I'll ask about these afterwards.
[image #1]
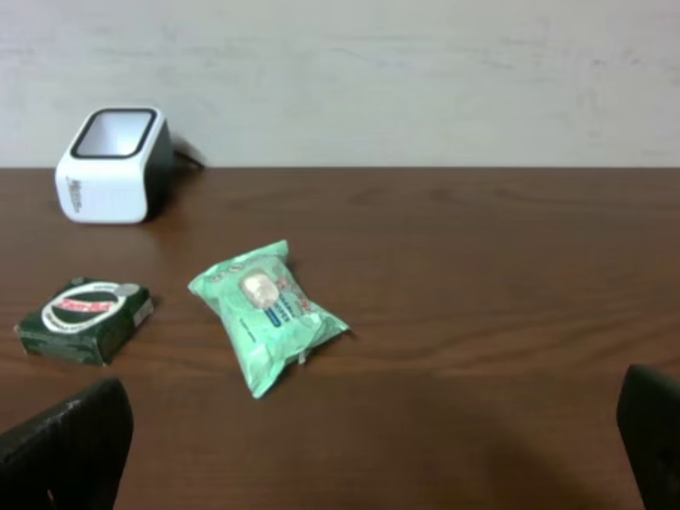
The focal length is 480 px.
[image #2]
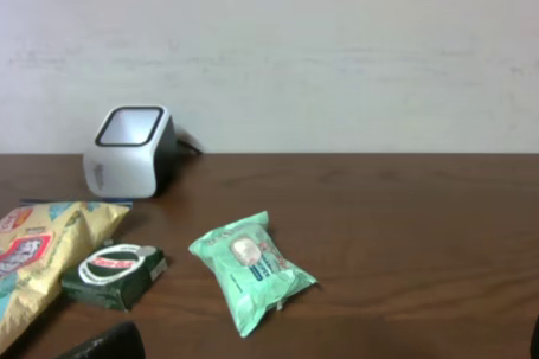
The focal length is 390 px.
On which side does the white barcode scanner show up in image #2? left
